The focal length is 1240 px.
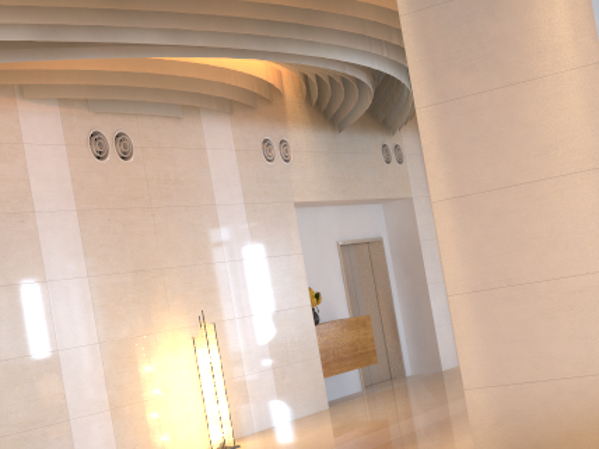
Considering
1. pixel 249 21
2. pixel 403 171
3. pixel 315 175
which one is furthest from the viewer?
pixel 403 171

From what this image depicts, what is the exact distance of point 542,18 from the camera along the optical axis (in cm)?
786

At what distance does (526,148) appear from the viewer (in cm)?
793

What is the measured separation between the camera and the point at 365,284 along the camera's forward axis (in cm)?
1833

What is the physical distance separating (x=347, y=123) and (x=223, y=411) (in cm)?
511

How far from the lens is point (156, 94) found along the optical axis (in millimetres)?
12930

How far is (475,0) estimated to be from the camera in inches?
318

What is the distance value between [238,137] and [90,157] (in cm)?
281

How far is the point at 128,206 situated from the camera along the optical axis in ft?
41.3

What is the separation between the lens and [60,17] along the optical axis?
344 inches

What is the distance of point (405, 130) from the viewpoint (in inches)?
736

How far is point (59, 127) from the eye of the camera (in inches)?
468

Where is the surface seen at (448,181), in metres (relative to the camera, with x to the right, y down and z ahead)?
(0.97, -0.28, 8.20)

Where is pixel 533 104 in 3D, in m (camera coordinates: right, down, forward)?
(1.45, -0.74, 7.90)

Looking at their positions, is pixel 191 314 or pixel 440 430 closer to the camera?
pixel 440 430

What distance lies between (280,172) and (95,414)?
4.79 metres

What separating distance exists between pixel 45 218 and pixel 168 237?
1.90m

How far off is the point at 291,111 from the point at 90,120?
4.07 m

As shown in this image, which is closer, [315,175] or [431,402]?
[431,402]

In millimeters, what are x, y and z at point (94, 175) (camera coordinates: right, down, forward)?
(-2031, -484, 12221)

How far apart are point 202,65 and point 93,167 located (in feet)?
5.63

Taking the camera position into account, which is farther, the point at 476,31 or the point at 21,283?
the point at 21,283

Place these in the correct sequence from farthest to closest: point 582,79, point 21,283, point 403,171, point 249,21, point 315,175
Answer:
1. point 403,171
2. point 315,175
3. point 21,283
4. point 249,21
5. point 582,79
